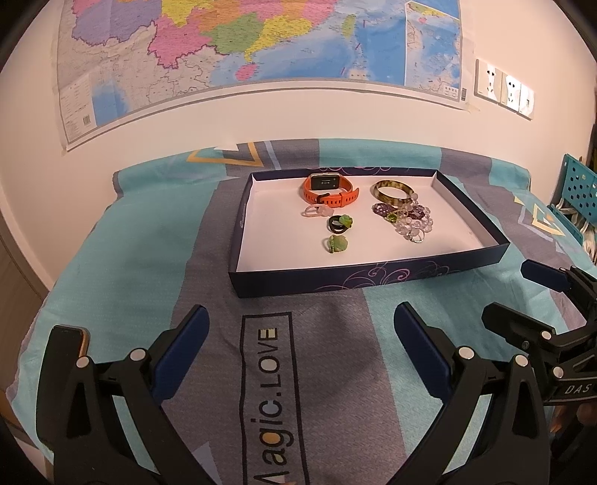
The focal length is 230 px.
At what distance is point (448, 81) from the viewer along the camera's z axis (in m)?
0.293

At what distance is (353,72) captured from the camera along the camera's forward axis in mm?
303

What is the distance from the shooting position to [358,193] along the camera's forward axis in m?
0.291

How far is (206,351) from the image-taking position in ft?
0.482

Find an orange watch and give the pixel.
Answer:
(330, 188)

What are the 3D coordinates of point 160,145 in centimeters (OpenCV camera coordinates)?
(-27.6, -18.7, 36.2)

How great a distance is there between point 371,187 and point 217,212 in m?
0.219

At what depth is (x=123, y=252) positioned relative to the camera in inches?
9.11

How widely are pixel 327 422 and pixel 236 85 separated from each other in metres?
0.442

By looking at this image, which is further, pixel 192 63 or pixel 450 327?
pixel 192 63

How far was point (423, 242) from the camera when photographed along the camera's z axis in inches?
9.14

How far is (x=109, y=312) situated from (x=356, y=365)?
0.768 feet

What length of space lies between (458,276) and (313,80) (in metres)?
0.354

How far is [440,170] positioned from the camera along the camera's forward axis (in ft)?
1.293

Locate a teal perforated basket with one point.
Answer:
(576, 193)

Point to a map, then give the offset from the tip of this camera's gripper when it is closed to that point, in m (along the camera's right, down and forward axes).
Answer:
(243,48), offset (-0.093, -0.348, 0.137)

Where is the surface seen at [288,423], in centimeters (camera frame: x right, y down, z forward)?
(-0.7, 11.4, 10.9)

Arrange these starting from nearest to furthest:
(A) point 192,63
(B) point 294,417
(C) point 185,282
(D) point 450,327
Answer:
(B) point 294,417 < (D) point 450,327 < (C) point 185,282 < (A) point 192,63

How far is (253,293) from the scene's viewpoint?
182 mm

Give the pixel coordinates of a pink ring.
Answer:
(317, 211)

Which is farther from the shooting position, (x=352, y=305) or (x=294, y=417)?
(x=352, y=305)

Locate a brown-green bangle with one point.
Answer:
(393, 188)

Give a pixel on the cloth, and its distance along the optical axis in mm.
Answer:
(141,242), 246 mm
